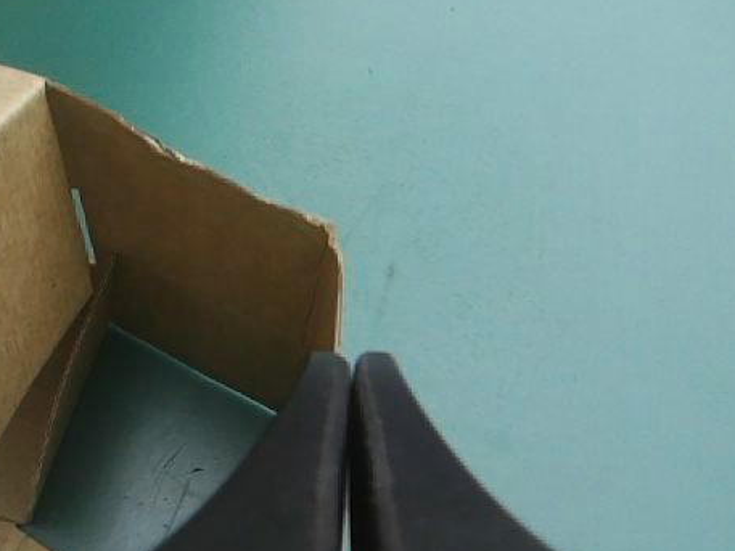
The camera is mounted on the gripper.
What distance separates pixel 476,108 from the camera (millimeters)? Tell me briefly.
Estimated at 506 mm.
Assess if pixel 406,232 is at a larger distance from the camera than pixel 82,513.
yes
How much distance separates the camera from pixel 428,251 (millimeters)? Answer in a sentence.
The camera is 455 mm from pixel 428,251.
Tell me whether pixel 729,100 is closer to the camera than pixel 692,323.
no
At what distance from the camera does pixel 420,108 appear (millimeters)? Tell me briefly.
499 mm from the camera.
